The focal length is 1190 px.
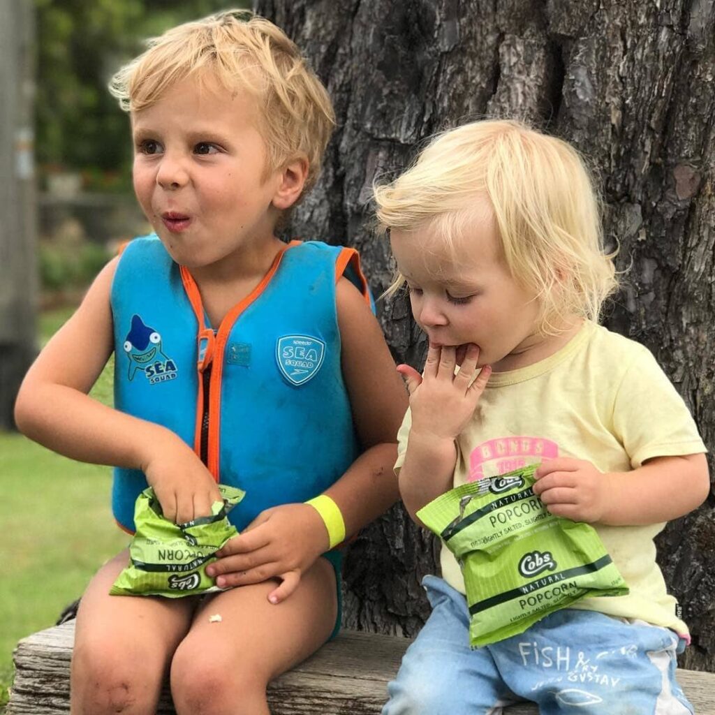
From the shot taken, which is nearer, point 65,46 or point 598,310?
point 598,310

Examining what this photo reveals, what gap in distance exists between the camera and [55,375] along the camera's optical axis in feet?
8.00

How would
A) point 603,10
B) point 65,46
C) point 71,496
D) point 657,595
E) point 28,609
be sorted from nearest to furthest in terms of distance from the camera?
point 657,595 → point 603,10 → point 28,609 → point 71,496 → point 65,46

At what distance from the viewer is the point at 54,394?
2.41m

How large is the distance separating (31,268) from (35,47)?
43.8 ft

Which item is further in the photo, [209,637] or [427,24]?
[427,24]

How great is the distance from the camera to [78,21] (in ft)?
73.6

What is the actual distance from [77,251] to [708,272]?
1796cm

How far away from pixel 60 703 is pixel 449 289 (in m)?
1.12

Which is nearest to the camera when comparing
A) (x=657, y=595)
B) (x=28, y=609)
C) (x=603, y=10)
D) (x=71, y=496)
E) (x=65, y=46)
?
(x=657, y=595)

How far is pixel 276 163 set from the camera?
2.45 m

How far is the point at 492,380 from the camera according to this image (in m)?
2.21

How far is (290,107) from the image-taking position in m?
2.45

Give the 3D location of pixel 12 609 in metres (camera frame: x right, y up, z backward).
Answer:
(-1.36, -0.99, -4.69)

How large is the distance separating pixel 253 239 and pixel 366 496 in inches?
23.0

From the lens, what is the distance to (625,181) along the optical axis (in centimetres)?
259

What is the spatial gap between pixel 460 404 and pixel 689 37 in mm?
1020

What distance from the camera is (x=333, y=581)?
251 centimetres

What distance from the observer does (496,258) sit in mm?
2072

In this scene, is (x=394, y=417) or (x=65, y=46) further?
(x=65, y=46)

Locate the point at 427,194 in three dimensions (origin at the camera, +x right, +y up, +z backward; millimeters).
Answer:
(121, 282, -2064)

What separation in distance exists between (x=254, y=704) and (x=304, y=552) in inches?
13.0

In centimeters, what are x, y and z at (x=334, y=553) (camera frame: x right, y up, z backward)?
(-5, -42, -258)
